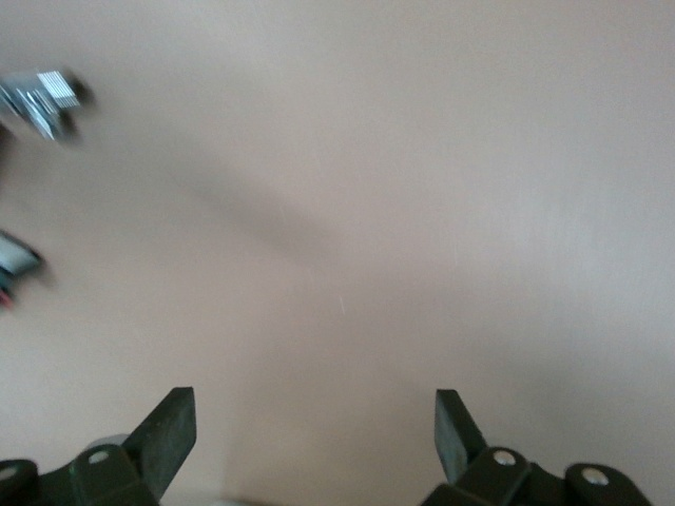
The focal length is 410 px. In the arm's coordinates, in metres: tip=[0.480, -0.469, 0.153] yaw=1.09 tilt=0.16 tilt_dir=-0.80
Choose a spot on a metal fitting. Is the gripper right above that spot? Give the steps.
Metal fitting: at (42, 100)
Going straight down, the gripper lands at: (338, 286)
Offset right in the image ≈ -0.203 m
Offset up in the image ≈ 0.141 m
Image right, in the arm's axes = (cos(yaw), sin(yaw)) = (cos(1.09), sin(1.09)) = (0.462, 0.887)
Image up, in the arm's axes = (-sin(yaw), cos(yaw)) = (-0.887, 0.462)
Move = offset right × image right + offset up × image up = -0.203 × (0.462, 0.887) + 0.141 × (-0.887, 0.462) = (-0.219, -0.115) m
Goal = tip + move = (0.480, -0.469) + (-0.219, -0.115) = (0.261, -0.584) m
Distance to move = √((-0.219)² + (-0.115)²) = 0.247 m
Lined up (within 0.02 m)? 0.247 ≥ 0.02, so no
